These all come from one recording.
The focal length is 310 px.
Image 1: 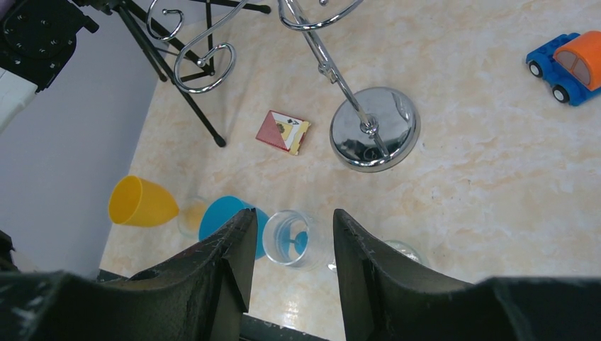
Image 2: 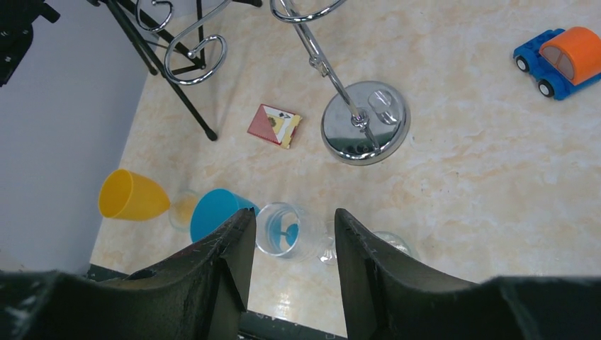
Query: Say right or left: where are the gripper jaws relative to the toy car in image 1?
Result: Left.
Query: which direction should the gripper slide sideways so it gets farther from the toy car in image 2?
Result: Left.
